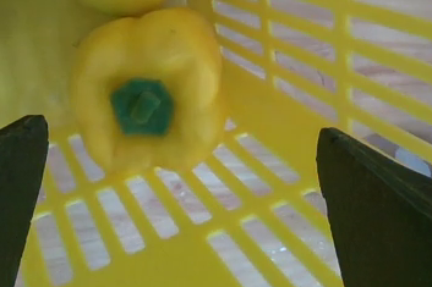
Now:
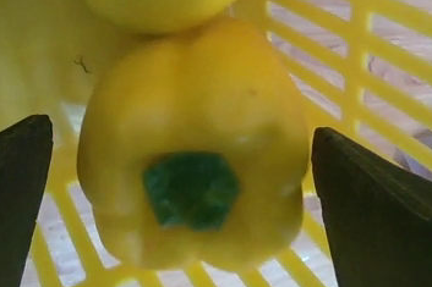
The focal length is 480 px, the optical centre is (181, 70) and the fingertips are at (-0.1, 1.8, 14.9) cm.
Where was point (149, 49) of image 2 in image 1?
[116, 20]
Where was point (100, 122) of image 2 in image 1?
[78, 61]
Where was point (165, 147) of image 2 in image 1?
[122, 74]
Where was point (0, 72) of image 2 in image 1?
[21, 50]
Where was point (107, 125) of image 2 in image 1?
[82, 60]
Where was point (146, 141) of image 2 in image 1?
[110, 73]
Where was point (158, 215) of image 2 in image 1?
[122, 127]
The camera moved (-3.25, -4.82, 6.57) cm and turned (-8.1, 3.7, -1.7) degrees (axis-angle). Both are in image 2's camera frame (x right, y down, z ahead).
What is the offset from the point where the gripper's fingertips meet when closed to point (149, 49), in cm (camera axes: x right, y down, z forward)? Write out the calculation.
Match in image 1: (116, 20)
Lens distortion: small
Without the rotation = (116, 20) rotated by (8.1, -3.7, 1.7) degrees = (85, -54)
Parallax in y = -54 - 49 = -103 px
Pixels from centre = -54 - 70 = -124 px
Depth = (focal length × move down - pixels from centre × move ahead) / parallax = (480 × (-4.82) - (-124) × 6.57) / (-103) = (-2313.6 - (-814.68)) / (-103) = -1498.92 / (-103) = 14.6 cm
Right of the camera = (x - centre x) × depth / focal length = (149 - 181) × 14.6 / 480 = -1.0 cm
Down from the camera = (y - centre y) × depth / focal length = (49 - 70) × 14.6 / 480 = -0.6 cm
From the fingertips = (right, down, depth) - fingertips = (-1.0, -0.6, 14.6) - (-0.1, 1.8, 14.9) = (-0.9, -2.4, -0.3) cm
Between the fingers? no
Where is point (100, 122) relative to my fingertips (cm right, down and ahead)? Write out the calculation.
Match in image 1: (78, 61)
Lens distortion: small
Without the rotation = (78, 61) rotated by (8.1, -3.7, 1.7) degrees = (45, -12)
Parallax in y = -12 - 122 = -134 px
Pixels from centre = -12 - 70 = -82 px
Depth = (focal length × move down - pixels from centre × move ahead) / parallax = (480 × (-4.82) - (-82) × 6.57) / (-134) = (-2313.6 - (-538.74)) / (-134) = -1774.86 / (-134) = 13.2 cm
Right of the camera = (x - centre x) × depth / focal length = (100 - 181) × 13.2 / 480 = -2.2 cm
Down from the camera = (y - centre y) × depth / focal length = (122 - 70) × 13.2 / 480 = 1.4 cm
From the fingertips = (right, down, depth) - fingertips = (-2.2, 1.4, 13.2) - (-0.1, 1.8, 14.9) = (-2.1, -0.4, -1.7) cm
Between the fingers? maybe
